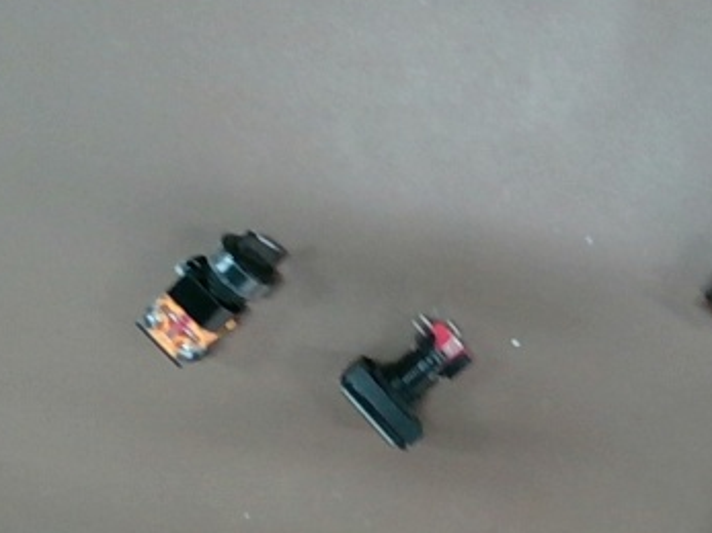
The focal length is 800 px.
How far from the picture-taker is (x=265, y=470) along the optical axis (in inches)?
17.53

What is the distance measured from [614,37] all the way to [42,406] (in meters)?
0.367

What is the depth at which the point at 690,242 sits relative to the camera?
0.396 metres

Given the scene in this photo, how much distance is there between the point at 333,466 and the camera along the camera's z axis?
0.439 metres

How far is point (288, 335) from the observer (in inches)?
17.09

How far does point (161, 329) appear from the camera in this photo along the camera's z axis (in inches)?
16.39

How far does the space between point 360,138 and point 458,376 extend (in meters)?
0.135

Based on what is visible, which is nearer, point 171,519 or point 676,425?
point 676,425

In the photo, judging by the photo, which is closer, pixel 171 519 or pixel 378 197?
pixel 378 197

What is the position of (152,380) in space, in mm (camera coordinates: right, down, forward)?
(-112, 64, 449)

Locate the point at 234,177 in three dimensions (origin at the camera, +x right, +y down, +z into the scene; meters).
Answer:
(-0.062, -0.045, 0.428)

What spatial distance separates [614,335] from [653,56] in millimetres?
142

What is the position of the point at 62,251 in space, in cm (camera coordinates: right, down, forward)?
(-15.7, -0.7, 44.7)

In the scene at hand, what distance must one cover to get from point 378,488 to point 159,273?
0.168 m

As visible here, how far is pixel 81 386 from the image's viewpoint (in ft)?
1.494

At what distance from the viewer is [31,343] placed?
45.7 cm

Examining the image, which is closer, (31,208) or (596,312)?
(596,312)

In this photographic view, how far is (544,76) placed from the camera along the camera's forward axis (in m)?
0.399

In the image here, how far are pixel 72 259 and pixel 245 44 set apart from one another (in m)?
0.148

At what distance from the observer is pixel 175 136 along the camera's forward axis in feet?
1.413

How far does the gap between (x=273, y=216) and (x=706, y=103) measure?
8.96 inches
